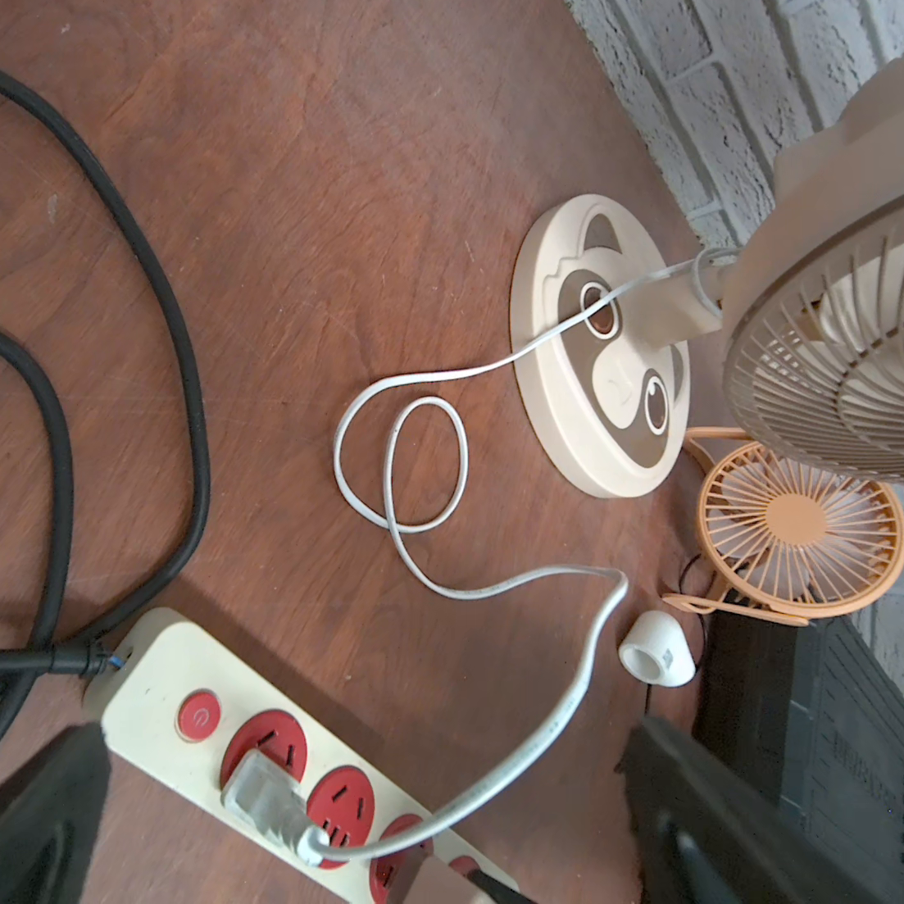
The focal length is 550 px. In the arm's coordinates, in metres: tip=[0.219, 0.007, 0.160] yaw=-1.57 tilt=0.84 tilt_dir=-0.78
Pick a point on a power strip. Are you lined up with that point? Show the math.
Power strip: at (150, 688)
Where the gripper would land if lowered straight down: (137, 598)
Error right in the picture ≈ -0.001 m
Error up in the picture ≈ -0.026 m
Picture right, in the arm's axes = (cos(yaw), sin(yaw)) = (cos(-1.57), sin(-1.57)) = (0.001, -1.000)
Picture up, in the arm's axes = (-sin(yaw), cos(yaw)) = (1.000, 0.001)
Move = error right · picture right + error up · picture up = -0.001 · (0.001, -1.000) + (-0.026) · (1.000, 0.001) = (-0.026, 0.001) m
Goal = tip + move = (0.219, 0.007) + (-0.026, 0.001) = (0.193, 0.008) m
Length of the move = √((-0.026)² + 0.001²) = 0.026 m
Lined up (within 0.02 m)? 0.026 ≥ 0.02, so no
